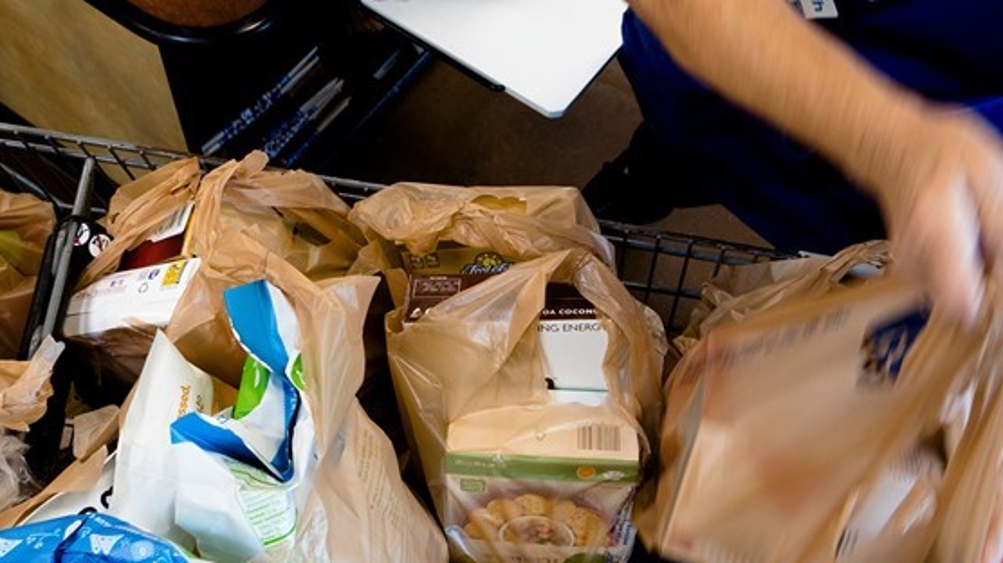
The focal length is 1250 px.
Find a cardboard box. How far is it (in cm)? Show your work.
Position in the image: (128, 298)
Endpoints: (62, 325), (201, 262)
Apparent size = √((201 - 62)² + (325 - 262)²) = 153 px
Physical size ≈ 13.0 cm
Depth = focal length · physical size / apparent size = 1250 · 13.0 / 153 = 106.2 cm
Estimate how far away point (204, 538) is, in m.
0.941
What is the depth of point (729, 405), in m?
0.854
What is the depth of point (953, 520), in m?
0.759
